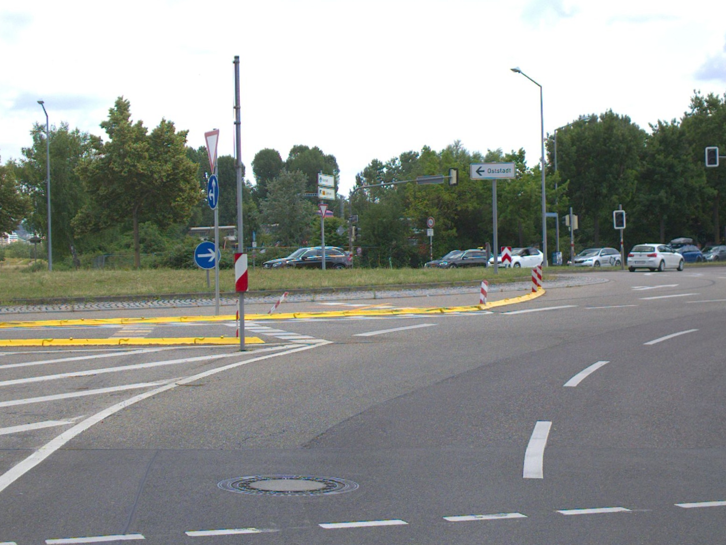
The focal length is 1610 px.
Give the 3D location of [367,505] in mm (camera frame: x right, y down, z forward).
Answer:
(25, 1296, 9025)

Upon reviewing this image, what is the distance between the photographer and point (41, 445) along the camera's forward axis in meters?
11.5

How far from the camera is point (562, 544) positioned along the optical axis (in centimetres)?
801

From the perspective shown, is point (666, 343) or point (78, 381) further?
point (666, 343)

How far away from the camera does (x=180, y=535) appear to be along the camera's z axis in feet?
26.9

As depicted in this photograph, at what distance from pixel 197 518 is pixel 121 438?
140 inches

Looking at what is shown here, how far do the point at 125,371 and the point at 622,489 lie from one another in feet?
28.4

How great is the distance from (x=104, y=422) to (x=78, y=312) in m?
16.5

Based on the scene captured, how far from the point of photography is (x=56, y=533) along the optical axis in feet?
26.8

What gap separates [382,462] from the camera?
10879mm

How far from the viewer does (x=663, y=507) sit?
908cm

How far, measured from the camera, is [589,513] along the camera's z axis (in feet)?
29.5

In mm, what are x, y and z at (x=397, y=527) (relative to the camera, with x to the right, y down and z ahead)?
(183, 1334, 8499)

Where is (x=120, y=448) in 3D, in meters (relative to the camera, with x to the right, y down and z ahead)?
(-1.72, 1.24, 11.39)

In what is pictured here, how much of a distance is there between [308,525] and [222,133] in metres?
19.7

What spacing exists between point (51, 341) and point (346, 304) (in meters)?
10.7

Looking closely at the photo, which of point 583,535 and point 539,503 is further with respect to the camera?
point 539,503

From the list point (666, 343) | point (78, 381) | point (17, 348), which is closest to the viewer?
point (78, 381)

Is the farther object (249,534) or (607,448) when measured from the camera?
(607,448)

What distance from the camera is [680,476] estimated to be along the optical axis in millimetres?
10367

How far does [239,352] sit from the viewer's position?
20.3m

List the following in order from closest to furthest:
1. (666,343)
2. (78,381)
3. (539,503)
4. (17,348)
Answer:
(539,503)
(78,381)
(17,348)
(666,343)

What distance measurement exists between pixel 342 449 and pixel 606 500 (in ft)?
8.28
